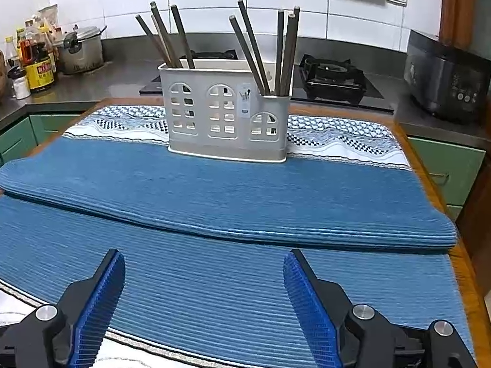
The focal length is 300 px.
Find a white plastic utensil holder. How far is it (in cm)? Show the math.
Pixel: (217, 114)
Edges: (164, 107), (288, 112)
Size in the image = √((288 - 164)² + (112 - 107)²) = 124 px
Physical size ≈ 18.5 cm
Distance = focal length · physical size / size in the image = 300 · 18.5 / 124 = 44.8 cm
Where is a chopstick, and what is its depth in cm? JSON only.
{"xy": [255, 72], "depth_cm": 35.8}
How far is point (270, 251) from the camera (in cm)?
31.3
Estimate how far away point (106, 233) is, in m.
0.349
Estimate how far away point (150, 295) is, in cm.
27.6
